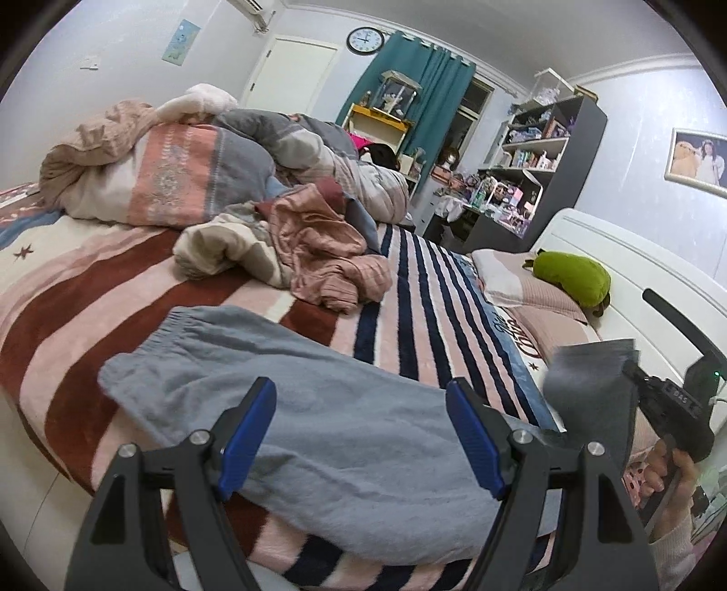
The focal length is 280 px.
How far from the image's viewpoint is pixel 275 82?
7.666 feet

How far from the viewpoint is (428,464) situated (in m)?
0.25

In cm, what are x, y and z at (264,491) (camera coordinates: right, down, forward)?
(-6.7, 12.9, 15.5)

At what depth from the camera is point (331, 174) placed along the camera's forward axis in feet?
2.44

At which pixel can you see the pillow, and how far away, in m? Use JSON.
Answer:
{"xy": [540, 314], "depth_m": 0.801}

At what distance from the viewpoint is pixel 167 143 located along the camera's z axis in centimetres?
38.1

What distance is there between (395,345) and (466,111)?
128.58 inches

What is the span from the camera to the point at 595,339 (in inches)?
29.76

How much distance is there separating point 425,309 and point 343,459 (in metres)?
0.47

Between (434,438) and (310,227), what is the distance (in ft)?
1.24

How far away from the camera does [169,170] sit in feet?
1.28

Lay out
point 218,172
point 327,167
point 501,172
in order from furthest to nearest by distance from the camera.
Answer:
point 501,172
point 327,167
point 218,172

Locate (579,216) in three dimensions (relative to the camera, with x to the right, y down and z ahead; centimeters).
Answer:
(122.8, -50.6, 114.9)

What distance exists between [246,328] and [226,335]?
27 millimetres

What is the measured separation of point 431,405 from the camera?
0.32 meters

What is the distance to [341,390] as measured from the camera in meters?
0.28

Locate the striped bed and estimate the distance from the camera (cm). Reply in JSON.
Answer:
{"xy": [409, 291], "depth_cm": 68.3}

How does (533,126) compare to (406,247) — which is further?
(533,126)

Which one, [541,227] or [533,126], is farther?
[533,126]
